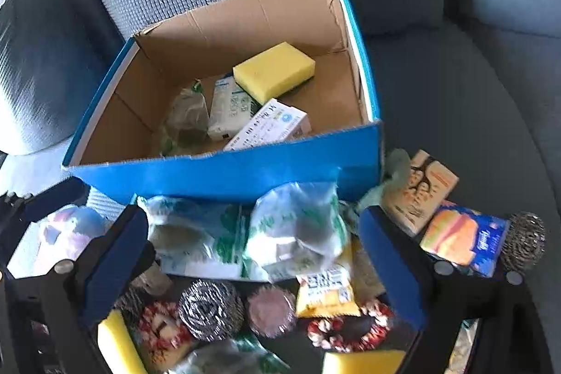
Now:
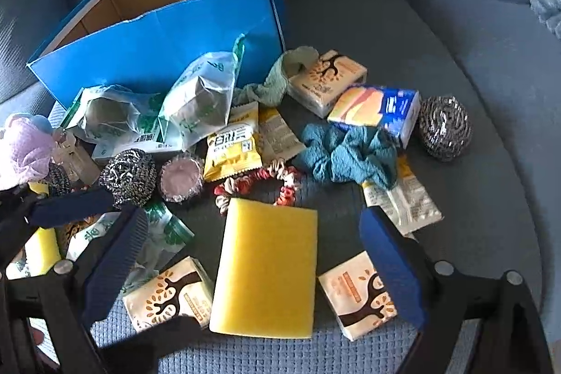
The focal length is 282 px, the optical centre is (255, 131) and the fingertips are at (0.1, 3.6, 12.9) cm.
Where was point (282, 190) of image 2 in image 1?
[374, 328]
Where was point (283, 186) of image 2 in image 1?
[375, 324]
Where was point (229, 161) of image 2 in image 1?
[325, 306]
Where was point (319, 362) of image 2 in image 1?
out of view
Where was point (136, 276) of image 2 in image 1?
out of view
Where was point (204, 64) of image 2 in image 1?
[297, 210]
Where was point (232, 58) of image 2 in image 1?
[330, 209]
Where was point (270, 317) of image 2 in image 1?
out of view
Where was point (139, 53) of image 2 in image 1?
[209, 181]
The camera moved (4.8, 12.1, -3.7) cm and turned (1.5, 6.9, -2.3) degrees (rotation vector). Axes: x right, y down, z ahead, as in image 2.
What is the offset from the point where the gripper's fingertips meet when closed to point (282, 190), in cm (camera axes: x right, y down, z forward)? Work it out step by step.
Match in image 1: (374, 328)
Lens distortion: too large to triangulate
Depth ≈ 21.2 cm
Right of the camera ≈ 2.1 cm
Down from the camera ≈ 4.6 cm
Offset = (right, down, depth) − fingertips = (2.1, 4.6, 21.2) − (0.1, 3.6, 12.9) = (2.0, 1.0, 8.3) cm
Would closing now pinch that exact spot? no
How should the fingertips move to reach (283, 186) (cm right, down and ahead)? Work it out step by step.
Match in image 1: (375, 324)
Lens distortion: too large to triangulate
Depth ≈ 21.2 cm
Right of the camera ≈ 2.2 cm
Down from the camera ≈ 4.3 cm
Offset = (right, down, depth) − fingertips = (2.2, 4.3, 21.2) − (0.1, 3.6, 12.9) = (2.1, 0.7, 8.3) cm
Would closing now pinch that exact spot? no
